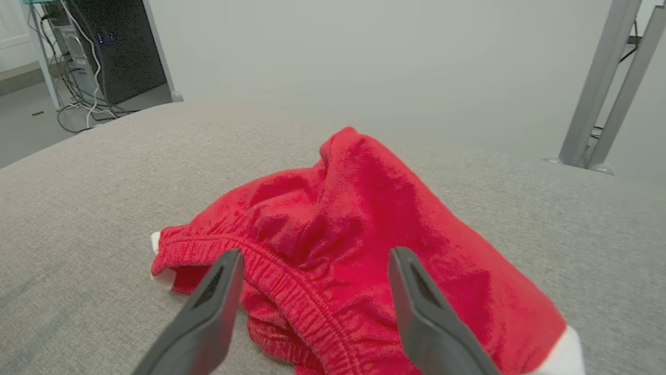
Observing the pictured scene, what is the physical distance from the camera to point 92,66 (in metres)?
1.313

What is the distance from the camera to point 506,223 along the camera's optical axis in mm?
270

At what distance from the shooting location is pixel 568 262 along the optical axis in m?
0.235

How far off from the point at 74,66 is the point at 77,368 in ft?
5.109

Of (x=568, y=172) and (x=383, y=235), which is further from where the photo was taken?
(x=568, y=172)

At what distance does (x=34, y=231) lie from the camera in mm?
287

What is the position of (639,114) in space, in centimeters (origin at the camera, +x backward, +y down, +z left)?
(-55.2, -10.8, -45.1)

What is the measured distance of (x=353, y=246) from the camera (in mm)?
152

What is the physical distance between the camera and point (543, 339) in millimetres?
121

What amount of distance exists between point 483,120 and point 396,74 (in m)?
0.179

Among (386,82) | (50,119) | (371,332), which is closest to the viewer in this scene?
(371,332)

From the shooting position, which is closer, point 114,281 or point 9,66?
point 114,281

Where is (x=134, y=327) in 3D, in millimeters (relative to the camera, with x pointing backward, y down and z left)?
(-204, 83, 118)

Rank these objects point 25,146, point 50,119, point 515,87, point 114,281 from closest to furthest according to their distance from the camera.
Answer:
point 114,281 < point 515,87 < point 25,146 < point 50,119

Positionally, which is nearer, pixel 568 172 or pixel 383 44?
pixel 568 172

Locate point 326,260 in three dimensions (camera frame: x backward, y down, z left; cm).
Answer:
(-15.3, 3.1, 0.3)

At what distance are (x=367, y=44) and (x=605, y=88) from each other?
387 mm

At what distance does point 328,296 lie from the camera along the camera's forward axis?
5.80 inches

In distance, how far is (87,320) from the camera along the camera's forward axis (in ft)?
0.691

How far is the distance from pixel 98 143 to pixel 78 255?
23.3 centimetres

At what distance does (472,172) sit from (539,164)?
2.94 inches

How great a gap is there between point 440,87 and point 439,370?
654 millimetres

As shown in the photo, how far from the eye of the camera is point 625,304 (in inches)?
8.16
